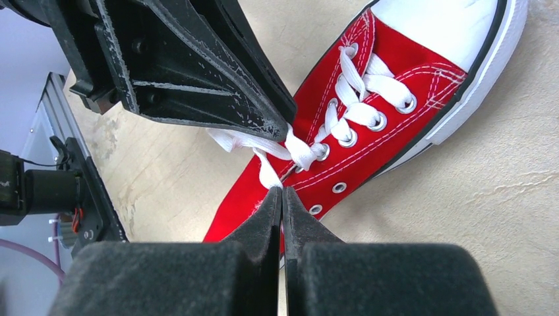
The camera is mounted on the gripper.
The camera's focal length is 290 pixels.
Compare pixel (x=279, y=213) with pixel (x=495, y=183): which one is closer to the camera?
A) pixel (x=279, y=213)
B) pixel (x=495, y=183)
A) pixel (x=279, y=213)
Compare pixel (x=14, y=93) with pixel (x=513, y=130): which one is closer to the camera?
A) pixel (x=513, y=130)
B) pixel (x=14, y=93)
A) pixel (x=513, y=130)
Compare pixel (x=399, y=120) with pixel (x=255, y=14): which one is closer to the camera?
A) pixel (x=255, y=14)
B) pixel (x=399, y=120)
B) pixel (x=399, y=120)
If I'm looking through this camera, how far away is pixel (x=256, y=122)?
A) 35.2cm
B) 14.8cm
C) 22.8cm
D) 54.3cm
B) 14.8cm
